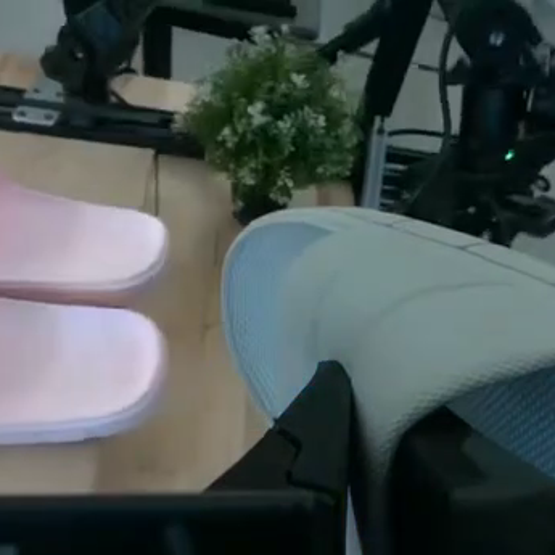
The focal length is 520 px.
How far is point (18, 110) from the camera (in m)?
0.65
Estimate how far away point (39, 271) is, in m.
0.34
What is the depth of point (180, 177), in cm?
68.6
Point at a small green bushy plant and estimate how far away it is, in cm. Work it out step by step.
Location: (269, 118)
Edge pixels: (227, 54), (318, 184)
Size in pixels = sqrt((318 - 227)^2 + (184 - 54)^2) = 159 px
Real size ≈ 16.4 cm
Depth = focal length * real size / size in pixels = 520 * 16.4 / 159 = 53.6 cm
